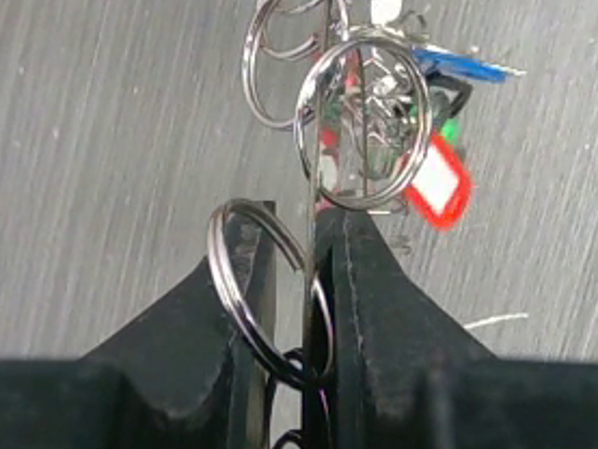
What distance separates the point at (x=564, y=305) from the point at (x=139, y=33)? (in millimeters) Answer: 276 millimeters
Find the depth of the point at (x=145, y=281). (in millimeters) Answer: 489 millimeters
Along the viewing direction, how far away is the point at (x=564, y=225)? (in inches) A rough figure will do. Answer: 18 inches
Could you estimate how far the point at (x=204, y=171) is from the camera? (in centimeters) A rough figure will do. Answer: 48 centimeters
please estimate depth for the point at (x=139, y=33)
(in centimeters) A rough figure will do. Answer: 47 centimeters
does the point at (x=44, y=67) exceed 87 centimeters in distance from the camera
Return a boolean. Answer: false
